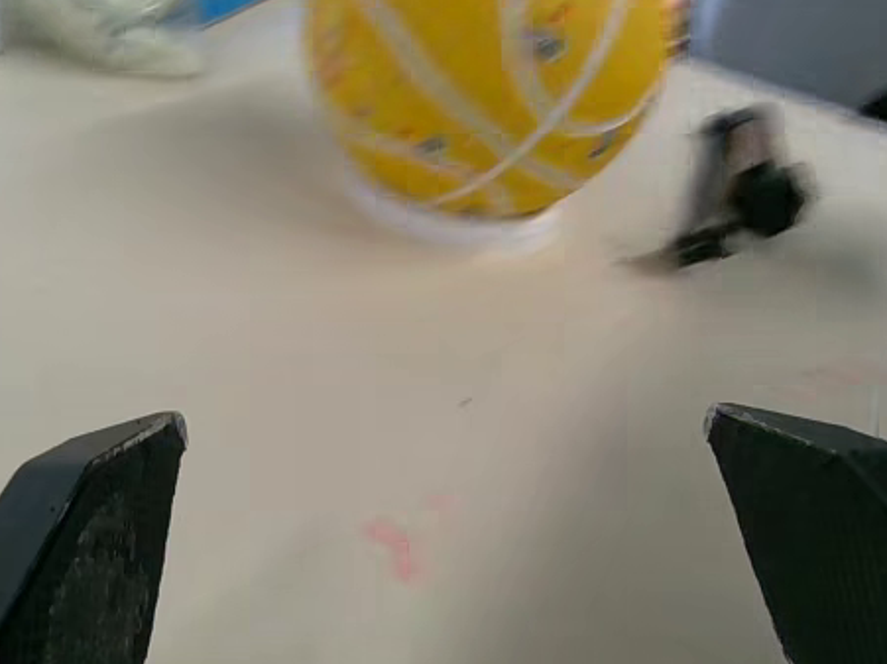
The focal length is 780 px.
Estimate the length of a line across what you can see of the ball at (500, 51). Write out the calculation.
Physical size ≈ 15.0 cm
Endpoints: (307, 51), (665, 51)
Apparent size = 665 − 307 = 358 px
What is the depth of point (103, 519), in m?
0.074
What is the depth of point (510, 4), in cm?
28.1
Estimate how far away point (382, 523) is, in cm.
22.2
